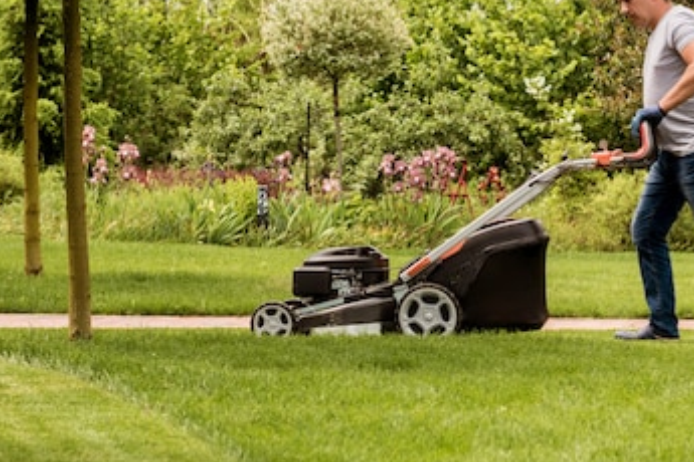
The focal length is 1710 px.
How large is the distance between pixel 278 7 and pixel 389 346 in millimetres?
12851

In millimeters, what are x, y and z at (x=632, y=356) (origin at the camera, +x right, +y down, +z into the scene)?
(1390, 613, 8282)

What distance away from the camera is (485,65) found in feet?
78.3

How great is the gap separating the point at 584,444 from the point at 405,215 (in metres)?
12.2

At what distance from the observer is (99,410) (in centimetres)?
686

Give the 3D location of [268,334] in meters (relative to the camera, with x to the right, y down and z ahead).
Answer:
(-0.43, 0.57, 9.49)

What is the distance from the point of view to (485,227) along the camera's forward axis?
9171mm

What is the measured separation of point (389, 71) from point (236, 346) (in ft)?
47.2

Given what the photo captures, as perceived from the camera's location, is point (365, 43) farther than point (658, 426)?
Yes

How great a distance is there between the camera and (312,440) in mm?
5987

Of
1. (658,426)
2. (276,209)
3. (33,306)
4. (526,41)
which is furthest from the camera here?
(526,41)

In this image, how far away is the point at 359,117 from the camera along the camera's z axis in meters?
22.3

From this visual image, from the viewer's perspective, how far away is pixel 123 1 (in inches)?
1004

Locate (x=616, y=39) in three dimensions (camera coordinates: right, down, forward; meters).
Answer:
(3.19, -2.28, 20.08)

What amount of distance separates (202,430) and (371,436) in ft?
2.12

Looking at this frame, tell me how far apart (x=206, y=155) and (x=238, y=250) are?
7.40 m

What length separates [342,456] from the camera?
568 cm

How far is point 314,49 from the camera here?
19972 mm

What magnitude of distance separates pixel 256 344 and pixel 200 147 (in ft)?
48.3

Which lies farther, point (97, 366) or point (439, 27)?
point (439, 27)

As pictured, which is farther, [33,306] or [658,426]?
[33,306]

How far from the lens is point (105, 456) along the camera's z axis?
5889 millimetres

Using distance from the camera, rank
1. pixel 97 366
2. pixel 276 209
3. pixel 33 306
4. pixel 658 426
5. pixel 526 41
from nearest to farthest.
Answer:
pixel 658 426, pixel 97 366, pixel 33 306, pixel 276 209, pixel 526 41
